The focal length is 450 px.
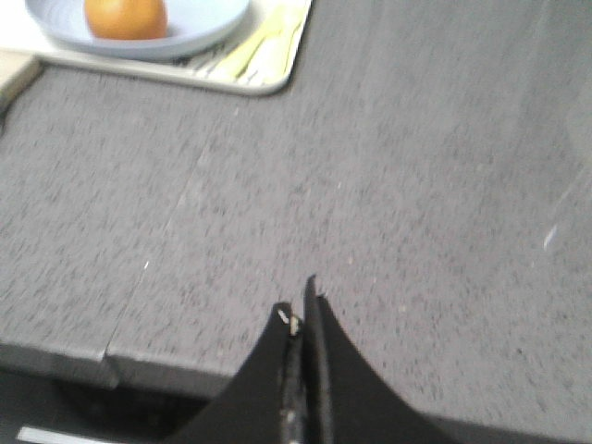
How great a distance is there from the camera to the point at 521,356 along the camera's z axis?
0.866 feet

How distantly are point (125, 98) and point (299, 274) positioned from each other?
0.237m

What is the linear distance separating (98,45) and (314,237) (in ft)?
0.866

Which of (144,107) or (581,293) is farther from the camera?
(144,107)

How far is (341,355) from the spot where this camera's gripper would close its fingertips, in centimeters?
3.2

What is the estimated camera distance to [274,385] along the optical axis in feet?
0.250

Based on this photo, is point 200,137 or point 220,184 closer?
point 220,184

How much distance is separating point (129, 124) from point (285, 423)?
359mm

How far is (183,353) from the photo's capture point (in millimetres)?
252

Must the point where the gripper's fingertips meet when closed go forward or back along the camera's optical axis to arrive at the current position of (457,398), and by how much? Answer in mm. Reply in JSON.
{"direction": "forward", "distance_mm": 129}

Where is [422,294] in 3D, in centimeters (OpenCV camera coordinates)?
(8.1, 5.2, 28.8)

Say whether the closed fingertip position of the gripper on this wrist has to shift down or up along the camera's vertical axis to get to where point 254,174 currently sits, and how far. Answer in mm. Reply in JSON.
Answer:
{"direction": "up", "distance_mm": 61}

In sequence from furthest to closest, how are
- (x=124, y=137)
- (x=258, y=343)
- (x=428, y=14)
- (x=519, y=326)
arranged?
(x=428, y=14), (x=124, y=137), (x=519, y=326), (x=258, y=343)

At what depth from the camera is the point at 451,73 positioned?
0.474 meters

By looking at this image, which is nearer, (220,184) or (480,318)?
(480,318)

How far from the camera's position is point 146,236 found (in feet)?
1.002

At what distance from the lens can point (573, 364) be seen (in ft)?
0.861

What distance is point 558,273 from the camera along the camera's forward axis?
30.6 centimetres

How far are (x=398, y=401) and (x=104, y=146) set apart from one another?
0.345 meters

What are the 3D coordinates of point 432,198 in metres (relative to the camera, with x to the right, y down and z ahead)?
(0.106, -0.010, 0.348)

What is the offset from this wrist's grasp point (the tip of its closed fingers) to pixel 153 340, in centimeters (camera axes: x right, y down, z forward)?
(-8.1, 4.1, 14.0)

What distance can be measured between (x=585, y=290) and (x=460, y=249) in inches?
3.19

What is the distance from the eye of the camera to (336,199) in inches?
13.39

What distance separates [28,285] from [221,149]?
167 mm

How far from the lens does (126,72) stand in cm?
42.1

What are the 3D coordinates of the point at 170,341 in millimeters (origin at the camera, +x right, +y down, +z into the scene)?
(-69, 73, 257)

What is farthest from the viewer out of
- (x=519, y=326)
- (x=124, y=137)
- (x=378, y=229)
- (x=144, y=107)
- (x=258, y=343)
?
(x=144, y=107)
